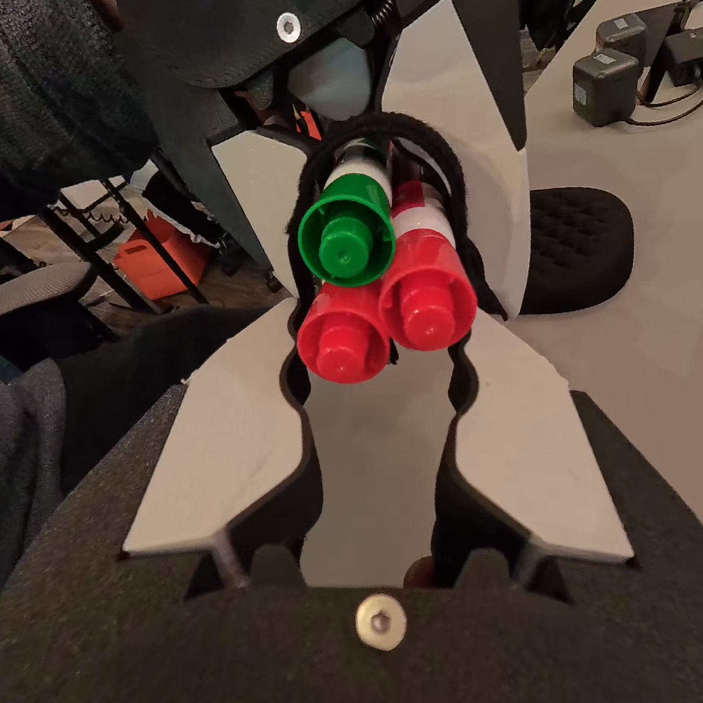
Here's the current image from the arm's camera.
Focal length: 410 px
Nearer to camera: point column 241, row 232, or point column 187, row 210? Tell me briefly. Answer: It looks like point column 241, row 232 is nearer.
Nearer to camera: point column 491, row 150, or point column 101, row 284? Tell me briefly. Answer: It looks like point column 491, row 150 is nearer.
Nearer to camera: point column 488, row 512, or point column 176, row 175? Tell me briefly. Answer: It looks like point column 488, row 512 is nearer.
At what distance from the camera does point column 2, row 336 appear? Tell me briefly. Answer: Roughly 536 millimetres from the viewpoint.
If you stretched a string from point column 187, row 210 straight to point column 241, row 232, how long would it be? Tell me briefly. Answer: I'd say 2023 millimetres.
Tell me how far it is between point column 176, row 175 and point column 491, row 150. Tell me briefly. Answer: About 1641 millimetres.
